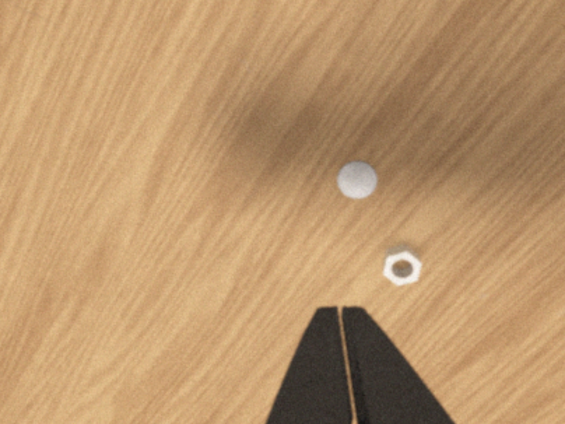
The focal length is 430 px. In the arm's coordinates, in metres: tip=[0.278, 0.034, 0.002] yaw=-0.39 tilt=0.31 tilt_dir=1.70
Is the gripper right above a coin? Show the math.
Coin: at (357, 179)
Spot straight below the gripper: (343, 197)
Error right in the picture ~ 0.007 m
Error up in the picture ~ 0.010 m
Picture right, in the arm's axes = (cos(yaw), sin(yaw)) = (cos(-0.39), sin(-0.39)) = (0.925, -0.380)
Picture up, in the arm's axes = (-sin(yaw), cos(yaw)) = (0.380, 0.925)
Move = error right * picture right + error up * picture up = 0.007 * (0.925, -0.380) + 0.010 * (0.380, 0.925) = (0.010, 0.007) m
Target = tip + move = (0.278, 0.034) + (0.010, 0.007) = (0.288, 0.041) m
Distance to move = sqrt(0.010**2 + 0.007**2) = 0.012 m
Lined up (within 0.02 m)? 0.012 < 0.02, so yes
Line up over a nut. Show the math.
Nut: at (406, 272)
Spot straight below the gripper: (343, 197)
Error right in the picture ~ 0.033 m
Error up in the picture ~ -0.035 m
Picture right, in the arm's axes = (cos(yaw), sin(yaw)) = (cos(-0.39), sin(-0.39)) = (0.925, -0.380)
Picture up, in the arm's axes = (-sin(yaw), cos(yaw)) = (0.380, 0.925)
Move = error right * picture right + error up * picture up = 0.033 * (0.925, -0.380) + (-0.035) * (0.380, 0.925) = (0.017, -0.045) m
Target = tip + move = (0.278, 0.034) + (0.017, -0.045) = (0.295, -0.011) m
Distance to move = sqrt(0.017**2 + (-0.045)**2) = 0.048 m
Lined up already (within 0.02 m)? 0.048 >= 0.02, so no
